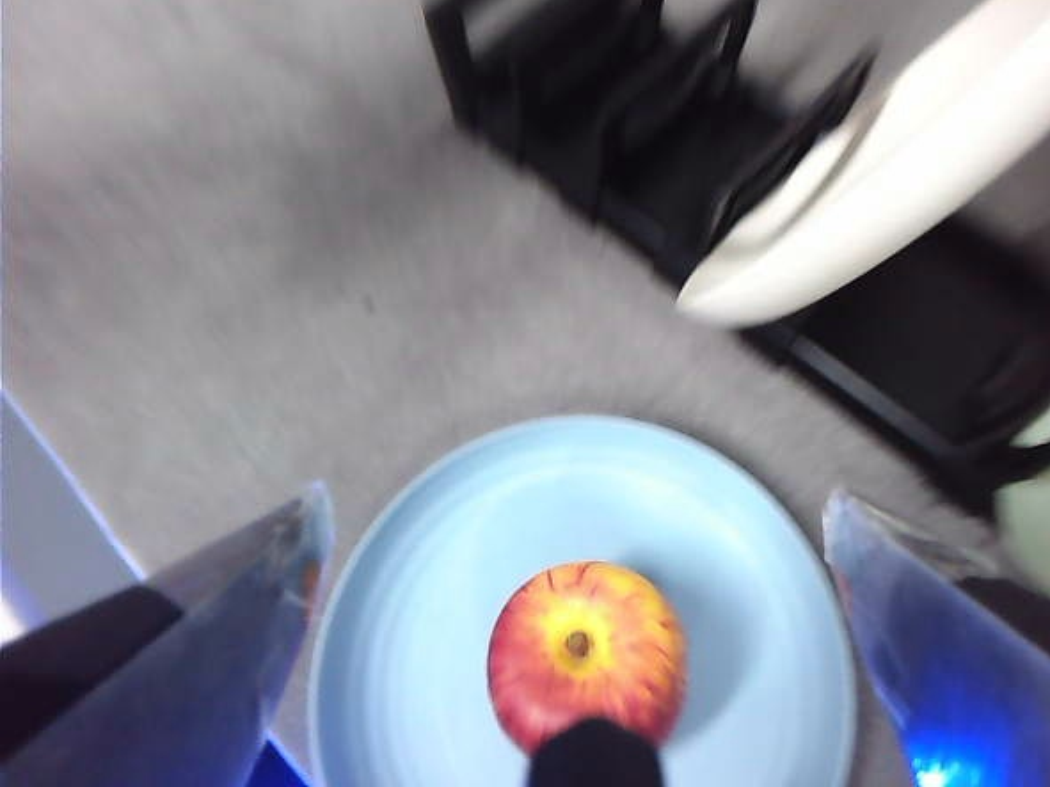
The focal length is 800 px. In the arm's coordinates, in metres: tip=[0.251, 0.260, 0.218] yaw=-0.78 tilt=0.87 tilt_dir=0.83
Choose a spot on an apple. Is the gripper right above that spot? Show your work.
Apple: at (587, 640)
Spot straight below the gripper: (593, 650)
Offset right in the image: about -0.003 m
Offset up in the image: about 0.003 m
Image right, in the arm's axes = (cos(yaw), sin(yaw)) = (cos(-0.78), sin(-0.78)) = (0.711, -0.703)
Image up, in the arm's axes = (-sin(yaw), cos(yaw)) = (0.703, 0.711)
Move = offset right * image right + offset up * image up = -0.003 * (0.711, -0.703) + 0.003 * (0.703, 0.711) = (0.000, 0.004) m
Target = tip + move = (0.251, 0.260) + (0.000, 0.004) = (0.251, 0.264) m
Distance to move = sqrt(0.000^2 + 0.004^2) = 0.004 m
Lined up (within 0.02 m)? 0.004 < 0.02, so yes
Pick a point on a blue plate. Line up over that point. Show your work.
Blue plate: at (539, 494)
Spot straight below the gripper: (593, 650)
Offset right in the image: about -0.025 m
Offset up in the image: about 0.071 m
Image right, in the arm's axes = (cos(yaw), sin(yaw)) = (cos(-0.78), sin(-0.78)) = (0.711, -0.703)
Image up, in the arm's axes = (-sin(yaw), cos(yaw)) = (0.703, 0.711)
Move = offset right * image right + offset up * image up = -0.025 * (0.711, -0.703) + 0.071 * (0.703, 0.711) = (0.032, 0.068) m
Target = tip + move = (0.251, 0.260) + (0.032, 0.068) = (0.283, 0.328) m
Distance to move = sqrt(0.032^2 + 0.068^2) = 0.075 m
Lined up already (within 0.02 m)? 0.075 >= 0.02, so no
